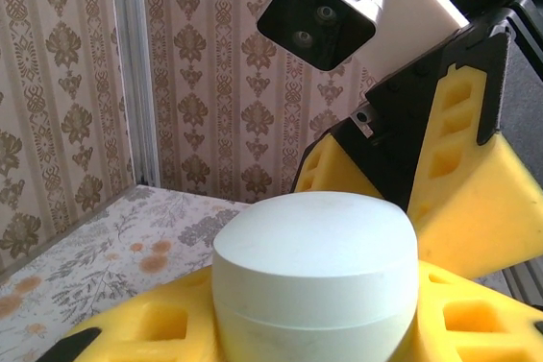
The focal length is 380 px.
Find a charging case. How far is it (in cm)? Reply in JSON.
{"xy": [315, 270], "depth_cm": 5.6}
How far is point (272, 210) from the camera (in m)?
0.08
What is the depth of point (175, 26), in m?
0.72
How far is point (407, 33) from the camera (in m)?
0.16
